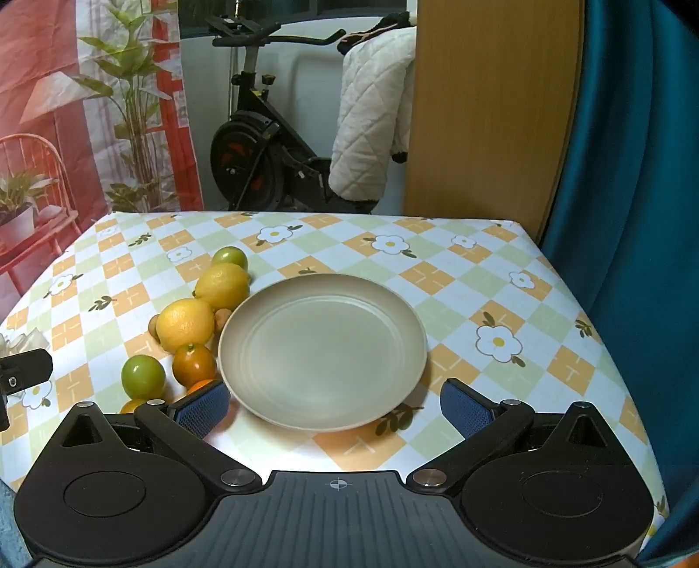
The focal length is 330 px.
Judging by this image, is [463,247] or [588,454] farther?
[463,247]

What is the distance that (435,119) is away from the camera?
21.11 inches

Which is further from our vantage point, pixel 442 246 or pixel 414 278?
pixel 442 246

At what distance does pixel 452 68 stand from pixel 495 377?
1.748 ft

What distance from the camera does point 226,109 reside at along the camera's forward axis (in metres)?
1.400

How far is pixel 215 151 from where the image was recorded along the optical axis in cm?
134.1

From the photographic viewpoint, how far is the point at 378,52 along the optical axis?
2.062 feet

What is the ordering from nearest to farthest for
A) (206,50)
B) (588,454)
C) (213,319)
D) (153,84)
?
(588,454) < (213,319) < (153,84) < (206,50)

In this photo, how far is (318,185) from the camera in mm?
1138

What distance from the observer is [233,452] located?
0.238 metres

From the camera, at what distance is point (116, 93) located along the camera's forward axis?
27.36 inches

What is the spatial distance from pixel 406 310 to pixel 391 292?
0.029m

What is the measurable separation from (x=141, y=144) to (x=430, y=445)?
3.892ft

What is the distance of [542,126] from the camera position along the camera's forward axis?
1.398 feet

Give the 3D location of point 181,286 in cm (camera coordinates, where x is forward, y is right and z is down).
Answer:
(40.0, -20.9, -2.4)

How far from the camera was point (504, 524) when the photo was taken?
39 mm

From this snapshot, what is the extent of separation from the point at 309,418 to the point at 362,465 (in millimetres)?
59

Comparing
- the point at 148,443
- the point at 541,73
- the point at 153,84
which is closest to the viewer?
the point at 148,443

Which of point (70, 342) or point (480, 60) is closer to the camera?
point (70, 342)

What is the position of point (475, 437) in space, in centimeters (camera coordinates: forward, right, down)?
(6.9, 3.3, 3.2)

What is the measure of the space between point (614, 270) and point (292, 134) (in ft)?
3.661

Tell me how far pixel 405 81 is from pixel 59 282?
0.870m

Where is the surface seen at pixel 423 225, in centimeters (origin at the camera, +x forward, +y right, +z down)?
(51.9, 14.4, -13.2)
